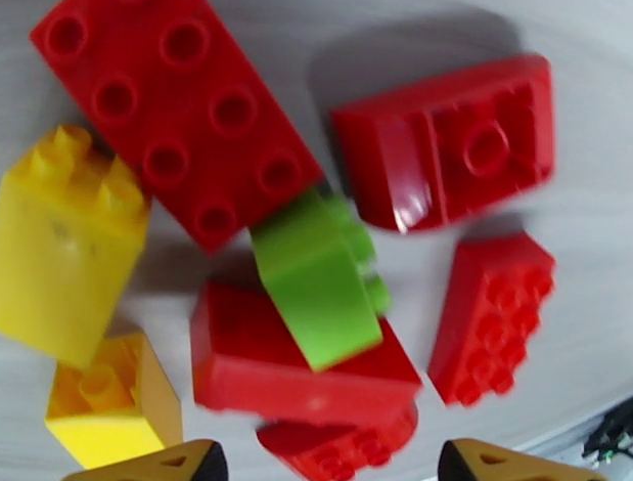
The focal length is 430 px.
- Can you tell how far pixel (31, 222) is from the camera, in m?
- about 0.066 m
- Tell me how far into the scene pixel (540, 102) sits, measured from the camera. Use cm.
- about 9.3 cm
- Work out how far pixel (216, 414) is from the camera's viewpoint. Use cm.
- about 14.7 cm
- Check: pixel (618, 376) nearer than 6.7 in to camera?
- no
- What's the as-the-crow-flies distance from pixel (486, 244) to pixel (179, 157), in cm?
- about 10.1 cm
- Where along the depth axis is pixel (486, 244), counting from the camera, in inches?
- about 5.3 in
